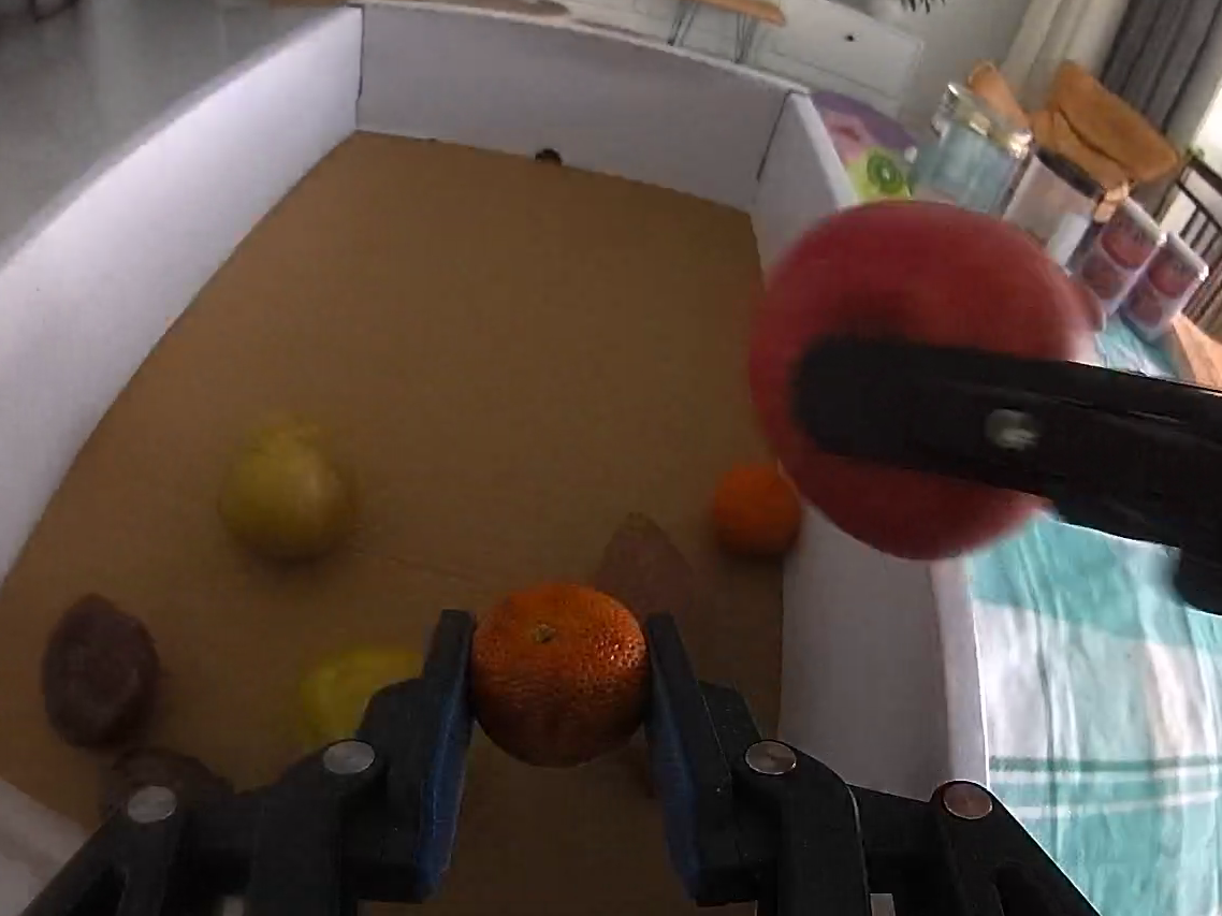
What does the small orange at <557, 653> measure across? Measure in metres. Answer in JSON.
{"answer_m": 0.029}

The small orange at <557, 653> to the small dark round fruit at <98, 663>, how far? Measure in metres. Answer in JSON.
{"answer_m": 0.151}

